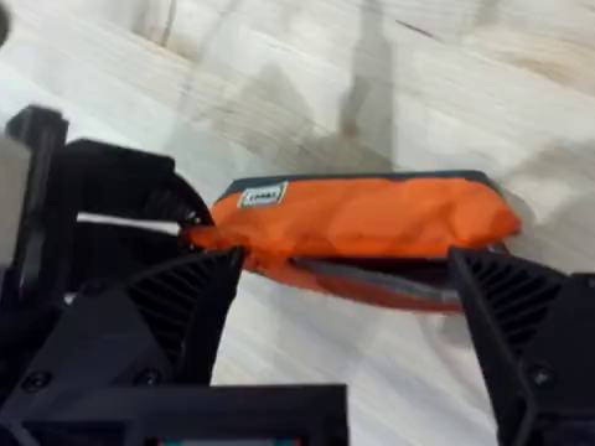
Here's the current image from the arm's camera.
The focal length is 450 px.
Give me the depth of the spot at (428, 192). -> 0.273 m.
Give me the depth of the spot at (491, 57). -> 0.290 m.
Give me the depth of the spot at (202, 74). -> 0.400 m.
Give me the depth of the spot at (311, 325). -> 0.380 m.
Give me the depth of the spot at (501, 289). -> 0.143 m.
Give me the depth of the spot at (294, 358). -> 0.392 m.
